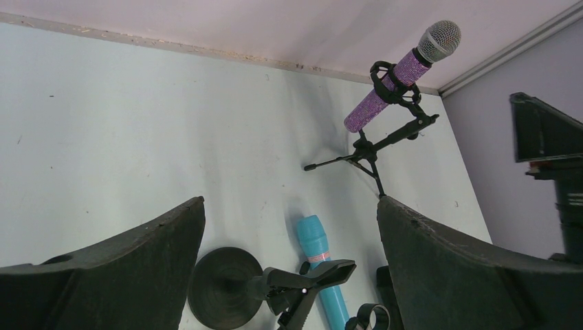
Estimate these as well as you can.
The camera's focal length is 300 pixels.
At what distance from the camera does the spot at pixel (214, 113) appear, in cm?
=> The camera is 50.6 centimetres from the spot at pixel (214, 113).
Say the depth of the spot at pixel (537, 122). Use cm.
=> 31.3 centimetres, roughly.
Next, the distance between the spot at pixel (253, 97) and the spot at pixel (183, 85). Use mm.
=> Best guess: 125 millimetres.
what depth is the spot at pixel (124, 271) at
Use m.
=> That's 0.077 metres.
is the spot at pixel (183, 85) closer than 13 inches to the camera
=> no
